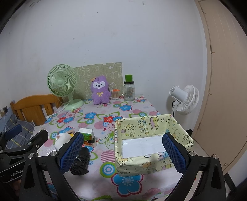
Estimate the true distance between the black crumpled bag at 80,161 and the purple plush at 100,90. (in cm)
51.9 centimeters
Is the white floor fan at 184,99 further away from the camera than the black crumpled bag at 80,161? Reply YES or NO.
YES
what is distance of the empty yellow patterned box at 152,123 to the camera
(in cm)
31.5 centimeters
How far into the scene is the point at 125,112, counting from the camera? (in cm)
55.3 centimeters
